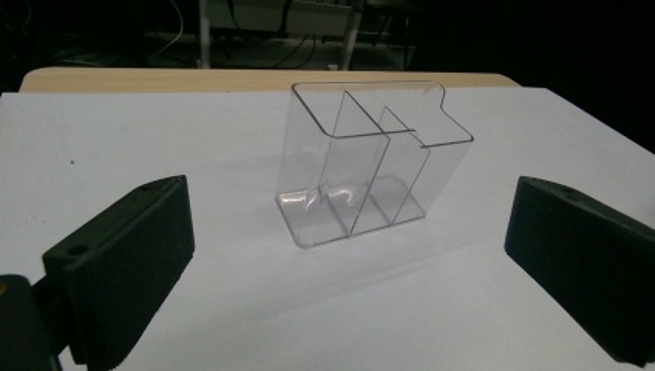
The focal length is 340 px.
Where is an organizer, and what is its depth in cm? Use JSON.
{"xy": [376, 144], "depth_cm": 19.7}
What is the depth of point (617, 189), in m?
0.410
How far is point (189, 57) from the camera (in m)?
1.689
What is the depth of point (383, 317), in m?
0.219
